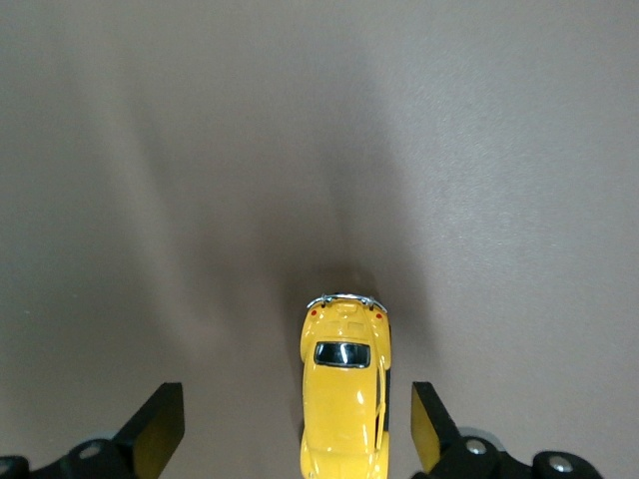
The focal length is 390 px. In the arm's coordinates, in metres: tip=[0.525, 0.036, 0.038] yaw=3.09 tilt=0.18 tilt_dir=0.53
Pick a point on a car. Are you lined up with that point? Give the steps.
Car: at (344, 399)
Spot straight below the gripper: (306, 367)
Gap right in the picture ≈ 0.018 m
Gap up in the picture ≈ -0.012 m
Picture right, in the arm's axes = (cos(yaw), sin(yaw)) = (cos(3.09), sin(3.09)) = (-0.999, 0.052)
Picture up, in the arm's axes = (-sin(yaw), cos(yaw)) = (-0.052, -0.999)
Move = gap right × picture right + gap up × picture up = 0.018 × (-0.999, 0.052) + (-0.012) × (-0.052, -0.999) = (-0.017, 0.013) m
New position = tip + move = (0.525, 0.036) + (-0.017, 0.013) = (0.508, 0.049) m
Length of the move = √((-0.017)² + 0.013²) = 0.021 m
Lined up (within 0.02 m)? 0.021 ≥ 0.02, so no
